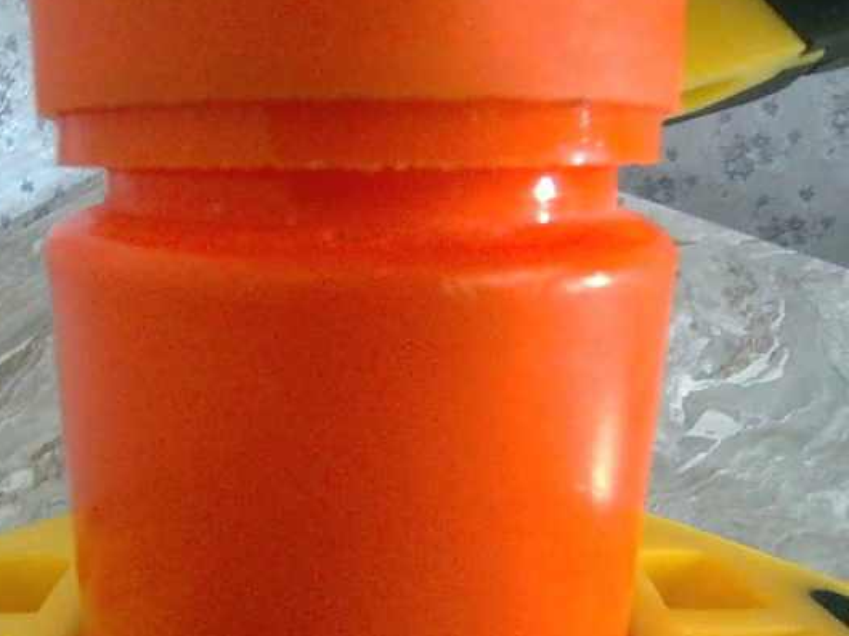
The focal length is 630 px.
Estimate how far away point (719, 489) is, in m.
0.348
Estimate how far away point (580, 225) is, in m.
0.050
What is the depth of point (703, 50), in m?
0.084
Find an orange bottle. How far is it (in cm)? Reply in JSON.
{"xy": [361, 302], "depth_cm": 4.3}
